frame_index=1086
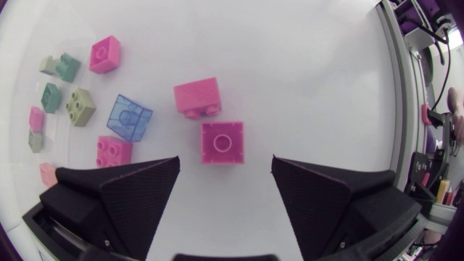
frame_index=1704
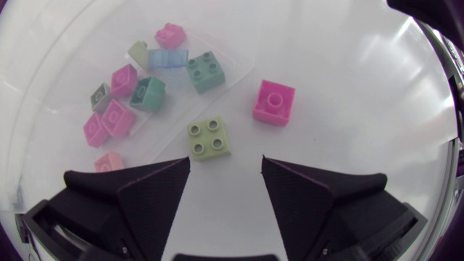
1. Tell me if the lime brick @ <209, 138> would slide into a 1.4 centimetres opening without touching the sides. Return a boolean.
False
